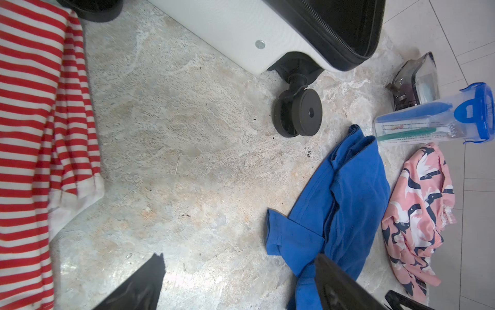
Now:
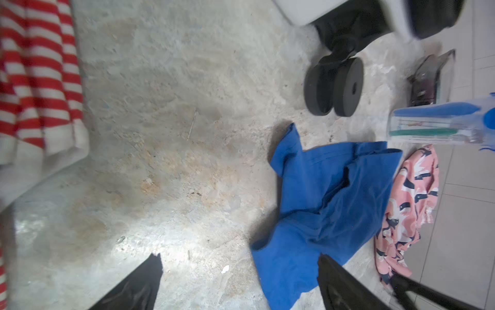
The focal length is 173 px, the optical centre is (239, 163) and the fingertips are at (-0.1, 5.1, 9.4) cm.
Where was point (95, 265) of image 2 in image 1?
[111, 276]
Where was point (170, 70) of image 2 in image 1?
[158, 128]
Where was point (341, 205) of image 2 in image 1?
[335, 217]
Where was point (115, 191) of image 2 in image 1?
[123, 219]
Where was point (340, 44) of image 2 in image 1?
[293, 81]
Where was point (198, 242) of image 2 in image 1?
[191, 255]
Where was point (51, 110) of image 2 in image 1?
[81, 170]
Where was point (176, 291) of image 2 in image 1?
[176, 299]
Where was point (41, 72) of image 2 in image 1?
[75, 148]
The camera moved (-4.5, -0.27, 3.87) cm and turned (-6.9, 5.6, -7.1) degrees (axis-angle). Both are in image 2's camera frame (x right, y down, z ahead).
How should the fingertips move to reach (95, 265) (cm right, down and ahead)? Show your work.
In image 1: (111, 276)
Lens distortion: small, but non-square pixels can throw off triangulation
Depth by eye ≈ 11.7 cm
Right of the camera ≈ -9.8 cm
Down from the camera ≈ 6.4 cm
From the fingertips = (right, down, depth) − fingertips = (-9.8, 6.4, 11.7) − (-0.1, 5.1, 9.4) = (-9.7, 1.3, 2.3) cm
Between the fingers? no
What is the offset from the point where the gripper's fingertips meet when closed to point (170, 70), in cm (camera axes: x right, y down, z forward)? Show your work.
In image 1: (158, 128)
Lens distortion: small
Corrected for the turn = (158, 128) rotated by (6.9, -5.6, 7.1) degrees = (140, 91)
Shift in x = 140 − 170 = -30 px
Pixels from centre = 140 − 239 = -99 px
Depth = (focal length × move right − pixels from centre × move ahead) / shift = (173 × (-4.5) − (-99) × 3.87) / (-30) = (-778.5 − (-383.13)) / (-30) = -395.37 / (-30) = 13.2 cm
Right of the camera ≈ -5.3 cm
Down from the camera ≈ -6.6 cm
From the fingertips = (right, down, depth) − fingertips = (-5.3, -6.6, 13.2) − (-0.1, 5.1, 9.4) = (-5.2, -11.7, 3.8) cm
Between the fingers? no
